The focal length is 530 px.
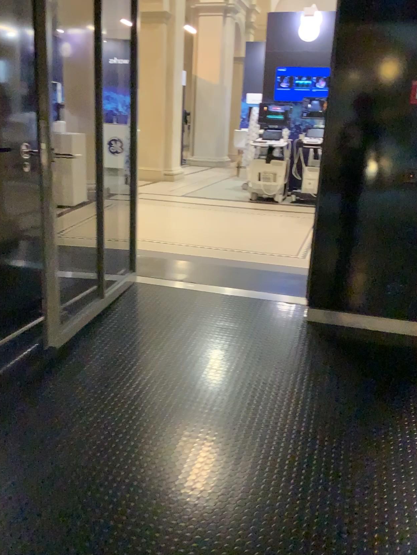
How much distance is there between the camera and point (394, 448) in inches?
90.6

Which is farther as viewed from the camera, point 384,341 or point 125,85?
point 125,85

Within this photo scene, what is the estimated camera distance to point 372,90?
307cm

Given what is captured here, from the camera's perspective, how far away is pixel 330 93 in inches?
125

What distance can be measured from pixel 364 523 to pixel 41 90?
7.47 ft

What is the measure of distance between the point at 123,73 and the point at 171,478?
275 centimetres

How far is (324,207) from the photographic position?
3.38 m

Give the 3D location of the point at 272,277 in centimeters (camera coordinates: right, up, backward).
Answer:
(53, 0, -438)

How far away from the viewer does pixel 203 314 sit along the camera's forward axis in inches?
142

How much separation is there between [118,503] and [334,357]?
157 cm

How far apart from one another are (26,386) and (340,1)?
2698mm

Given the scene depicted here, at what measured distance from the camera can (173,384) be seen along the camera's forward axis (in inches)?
108

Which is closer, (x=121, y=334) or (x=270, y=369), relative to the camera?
(x=270, y=369)

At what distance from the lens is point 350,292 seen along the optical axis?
11.3ft

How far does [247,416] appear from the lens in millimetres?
2497

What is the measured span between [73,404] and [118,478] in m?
0.57

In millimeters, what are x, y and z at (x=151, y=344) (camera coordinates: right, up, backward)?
(-342, -397, -3147)

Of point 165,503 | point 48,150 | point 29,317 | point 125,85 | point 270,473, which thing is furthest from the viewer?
point 125,85

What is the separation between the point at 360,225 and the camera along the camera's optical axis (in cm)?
331

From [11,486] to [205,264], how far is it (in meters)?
2.90

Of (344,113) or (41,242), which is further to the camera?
(344,113)

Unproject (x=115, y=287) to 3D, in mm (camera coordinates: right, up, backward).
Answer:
(-658, -69, -3756)

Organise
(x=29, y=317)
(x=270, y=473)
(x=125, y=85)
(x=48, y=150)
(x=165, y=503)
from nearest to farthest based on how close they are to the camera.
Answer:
(x=165, y=503)
(x=270, y=473)
(x=48, y=150)
(x=29, y=317)
(x=125, y=85)
